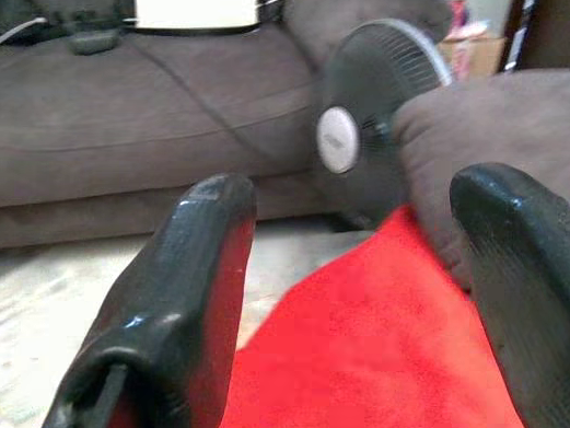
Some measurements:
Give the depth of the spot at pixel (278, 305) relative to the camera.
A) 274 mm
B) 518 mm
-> B
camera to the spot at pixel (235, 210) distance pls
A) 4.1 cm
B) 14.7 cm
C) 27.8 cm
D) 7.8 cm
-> D
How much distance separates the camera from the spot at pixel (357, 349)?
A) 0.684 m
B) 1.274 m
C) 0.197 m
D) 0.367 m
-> D
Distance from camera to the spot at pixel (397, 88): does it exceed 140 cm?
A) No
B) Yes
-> A
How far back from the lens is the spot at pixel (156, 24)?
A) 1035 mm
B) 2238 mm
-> A
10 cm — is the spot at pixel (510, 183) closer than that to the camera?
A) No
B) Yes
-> B
